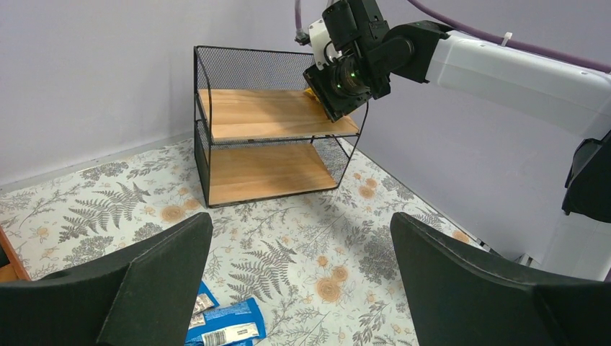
Relative to my fingers, the blue candy bag at <232, 324> is on my left.
In camera coordinates, the blue candy bag at <232, 324> has a depth of 44 cm.
